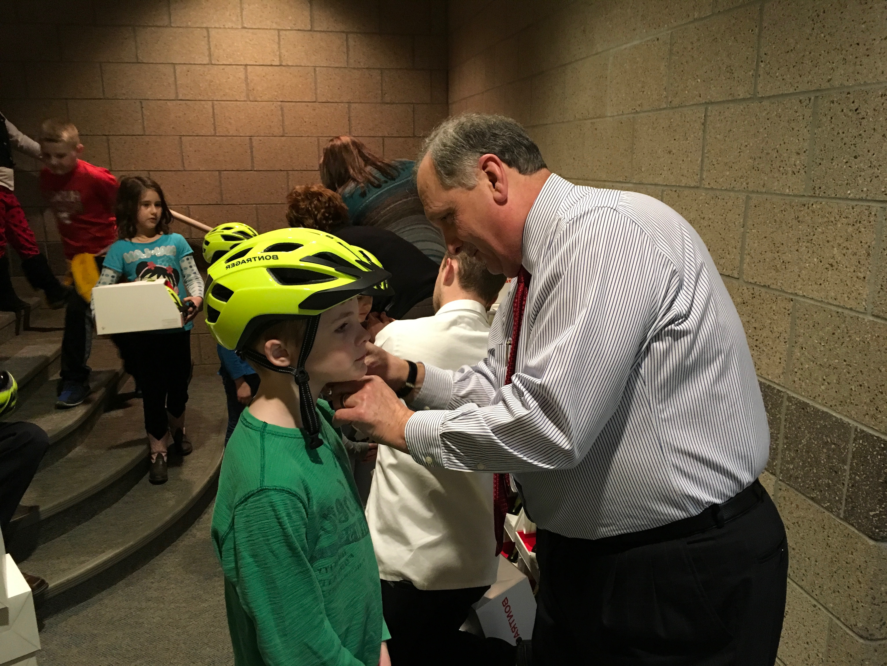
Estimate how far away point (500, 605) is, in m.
2.193
